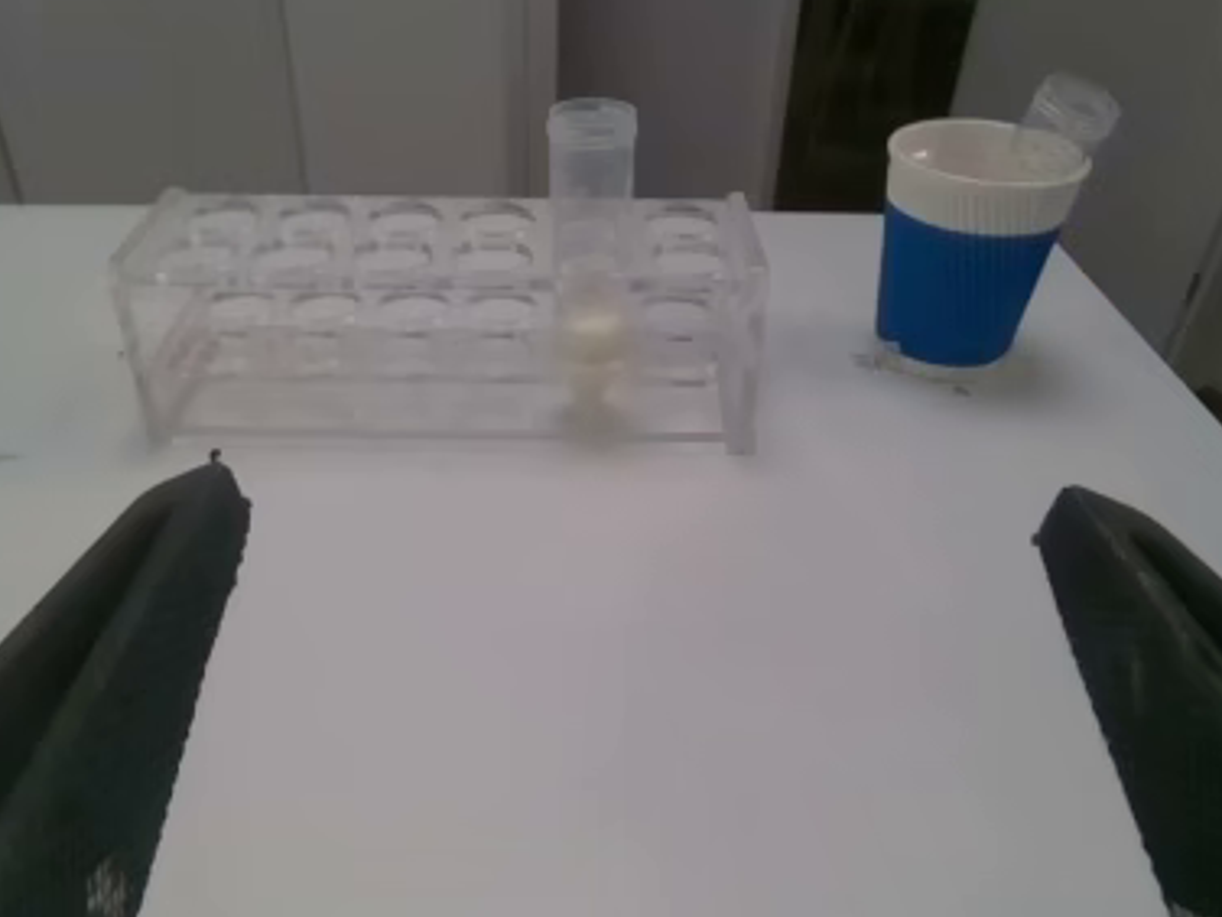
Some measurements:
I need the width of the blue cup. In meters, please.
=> 0.063 metres
